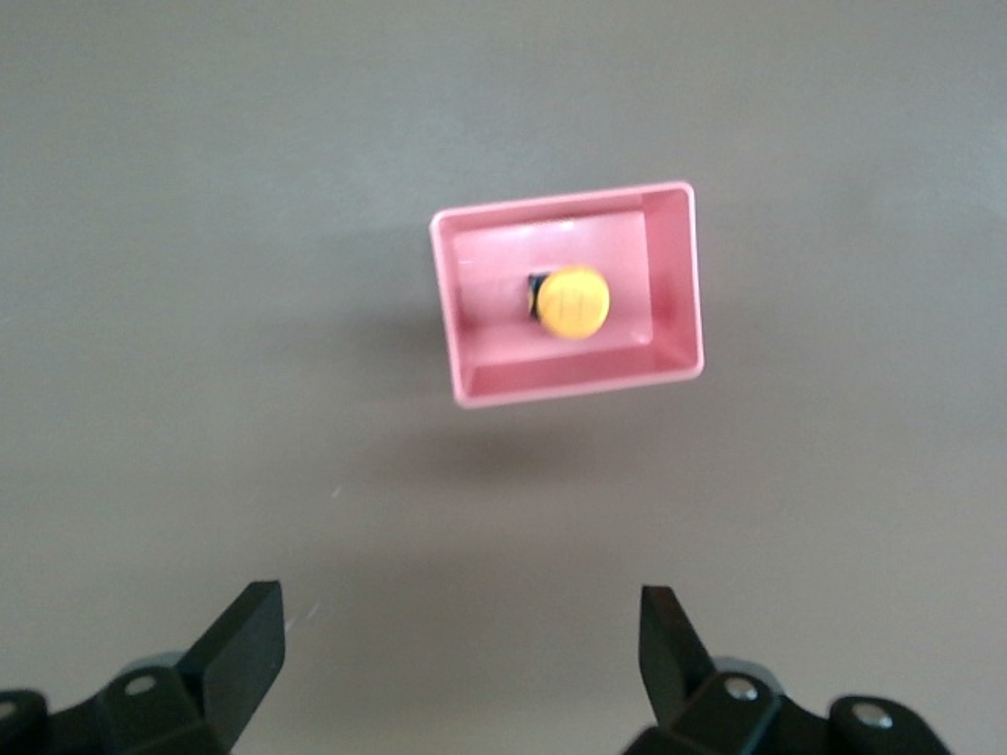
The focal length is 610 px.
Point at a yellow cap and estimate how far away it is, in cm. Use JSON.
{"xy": [571, 302], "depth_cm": 33.0}
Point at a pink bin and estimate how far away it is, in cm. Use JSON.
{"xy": [634, 235], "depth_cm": 40.5}
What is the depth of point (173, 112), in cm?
37.3
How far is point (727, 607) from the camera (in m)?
0.47
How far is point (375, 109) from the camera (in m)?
0.38
